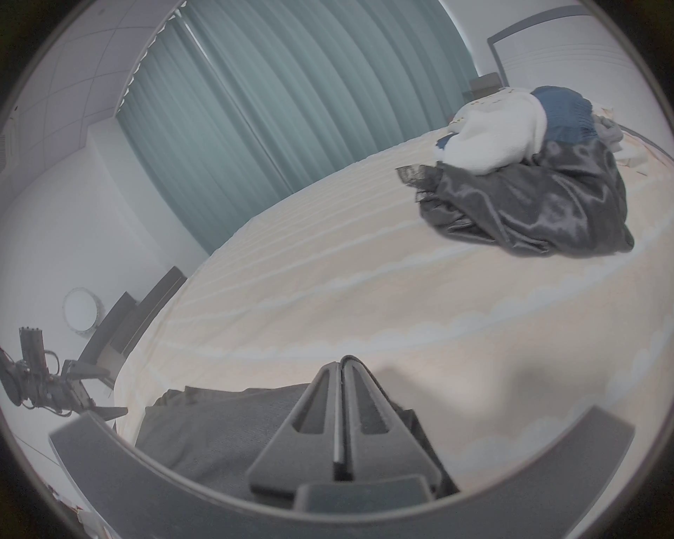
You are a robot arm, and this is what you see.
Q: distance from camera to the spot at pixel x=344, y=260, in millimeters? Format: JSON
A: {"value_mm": 227}
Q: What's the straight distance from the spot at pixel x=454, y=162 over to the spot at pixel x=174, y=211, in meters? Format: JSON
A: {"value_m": 2.853}
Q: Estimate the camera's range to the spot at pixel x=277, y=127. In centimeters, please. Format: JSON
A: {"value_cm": 115.3}
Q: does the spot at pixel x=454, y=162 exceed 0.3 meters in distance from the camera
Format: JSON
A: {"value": false}
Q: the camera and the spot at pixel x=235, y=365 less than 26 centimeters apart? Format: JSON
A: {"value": true}
